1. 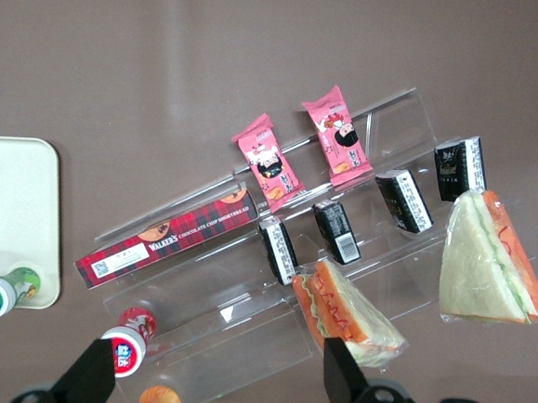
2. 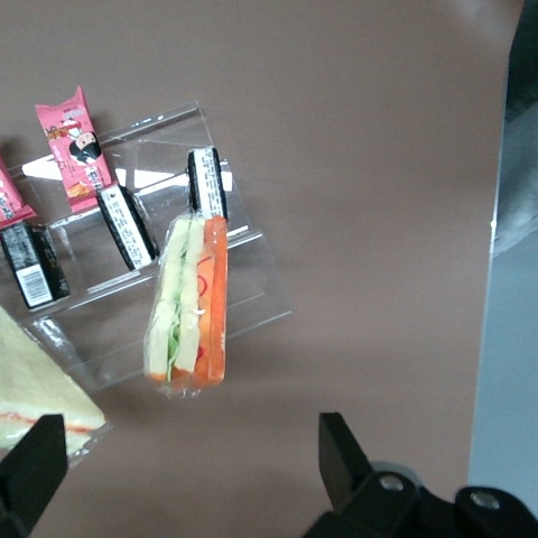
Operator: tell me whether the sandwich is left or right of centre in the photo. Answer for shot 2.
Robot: left
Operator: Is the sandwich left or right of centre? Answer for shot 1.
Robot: right
